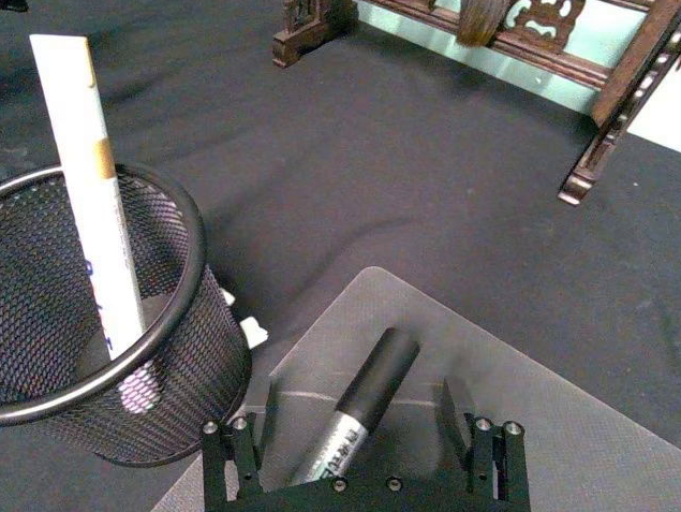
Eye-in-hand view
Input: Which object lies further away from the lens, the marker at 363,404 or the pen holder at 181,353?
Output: marker
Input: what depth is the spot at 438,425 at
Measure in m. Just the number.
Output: 0.189
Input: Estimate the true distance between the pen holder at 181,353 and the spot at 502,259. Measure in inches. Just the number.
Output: 7.3
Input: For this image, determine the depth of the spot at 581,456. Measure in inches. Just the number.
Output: 7.2
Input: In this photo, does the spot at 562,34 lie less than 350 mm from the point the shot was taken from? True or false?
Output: true
